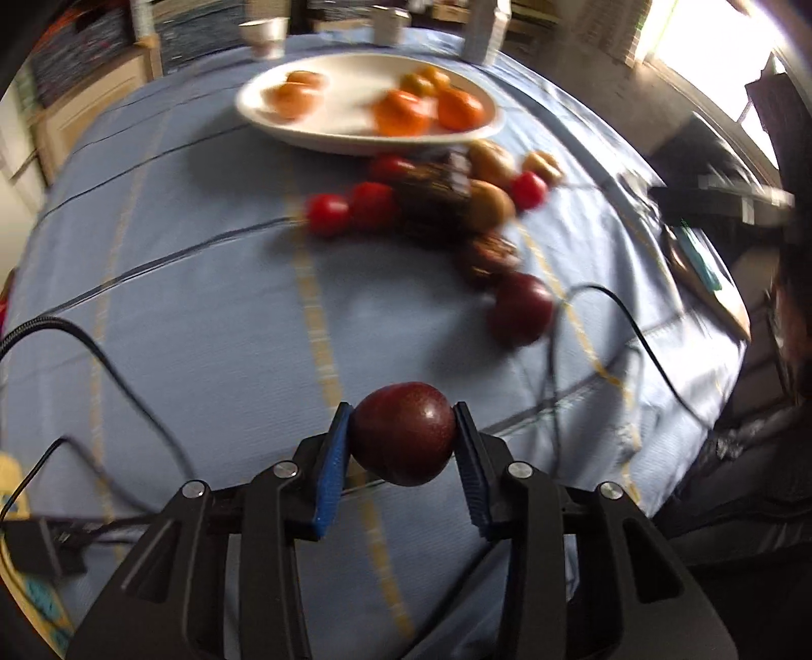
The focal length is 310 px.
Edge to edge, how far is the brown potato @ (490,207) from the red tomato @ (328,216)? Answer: roughly 6.7 centimeters
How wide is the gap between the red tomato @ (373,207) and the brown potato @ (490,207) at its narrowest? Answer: roughly 4.0 centimeters
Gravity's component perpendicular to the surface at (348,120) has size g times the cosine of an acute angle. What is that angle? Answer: roughly 1°
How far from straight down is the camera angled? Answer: roughly 26°
